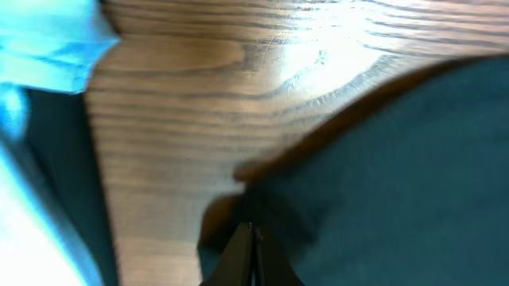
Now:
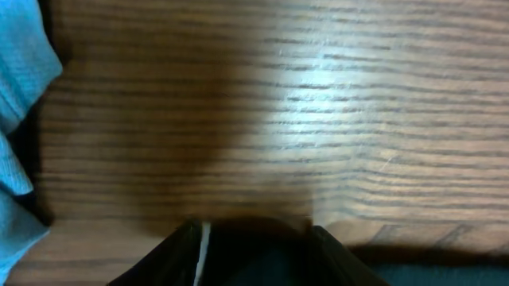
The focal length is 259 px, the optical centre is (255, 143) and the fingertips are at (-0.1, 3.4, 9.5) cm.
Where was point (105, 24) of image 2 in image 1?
out of view
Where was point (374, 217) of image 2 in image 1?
[375, 47]
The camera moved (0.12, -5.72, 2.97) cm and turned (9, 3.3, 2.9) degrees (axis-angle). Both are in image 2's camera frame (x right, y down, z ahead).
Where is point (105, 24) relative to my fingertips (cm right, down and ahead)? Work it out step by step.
Match in image 1: out of view, so can't triangulate
Depth by eye ≈ 8.0 cm
Right of the camera = (x - centre x) * depth / focal length = (105 - 255) * 8.0 / 259 = -4.6 cm
Down from the camera = (y - centre y) * depth / focal length = (24 - 143) * 8.0 / 259 = -3.7 cm
From the fingertips = (right, down, depth) - fingertips = (-4.6, -3.7, 8.0) - (-0.1, 3.4, 9.5) = (-4.5, -7.1, -1.5) cm
Would the fingertips close on that exact spot? no
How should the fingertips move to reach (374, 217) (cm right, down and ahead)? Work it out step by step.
Match in image 1: (375, 47)
Lens distortion: small
With the camera's turn undone = (375, 47) rotated by (-9, -3.3, -2.9) degrees = (349, 88)
Disparity in y = 88 - 217 = -129 px
Pixels from centre = 88 - 143 = -55 px
Depth = (focal length * move down - pixels from centre * move ahead) / disparity = (259 * (-5.72) - (-55) * 2.97) / (-129) = (-1481.48 - (-163.35)) / (-129) = -1318.13 / (-129) = 10.2 cm
Right of the camera = (x - centre x) * depth / focal length = (374 - 255) * 10.2 / 259 = 4.7 cm
Down from the camera = (y - centre y) * depth / focal length = (217 - 143) * 10.2 / 259 = 2.9 cm
From the fingertips = (right, down, depth) - fingertips = (4.7, 2.9, 10.2) - (-0.1, 3.4, 9.5) = (4.8, -0.5, 0.7) cm
Would the fingertips close on that exact spot? maybe
